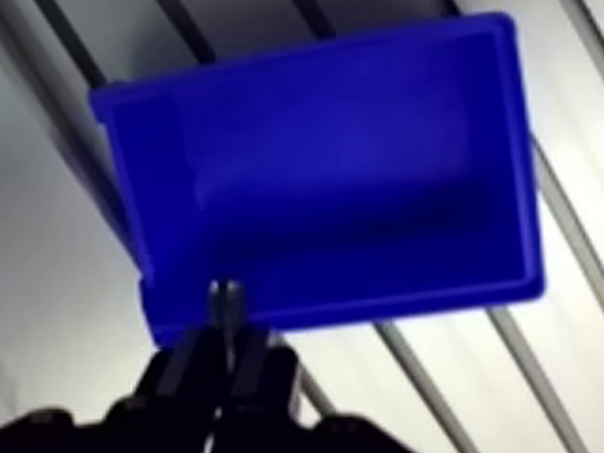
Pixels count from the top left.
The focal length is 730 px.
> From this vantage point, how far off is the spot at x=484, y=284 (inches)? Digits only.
10.1
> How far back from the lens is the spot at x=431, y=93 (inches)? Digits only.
12.1
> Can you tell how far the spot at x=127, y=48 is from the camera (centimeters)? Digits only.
32.1
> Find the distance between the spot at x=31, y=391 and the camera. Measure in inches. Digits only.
14.5
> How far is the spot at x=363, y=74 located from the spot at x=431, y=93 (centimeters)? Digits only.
3.0
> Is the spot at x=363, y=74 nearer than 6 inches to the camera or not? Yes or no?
No.
